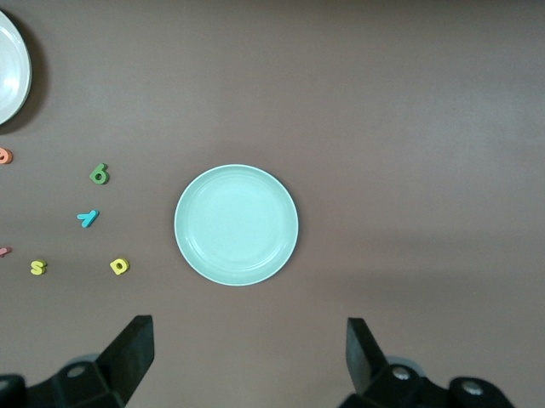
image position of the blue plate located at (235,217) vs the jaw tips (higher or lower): Higher.
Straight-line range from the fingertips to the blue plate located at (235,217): 38.8 centimeters.
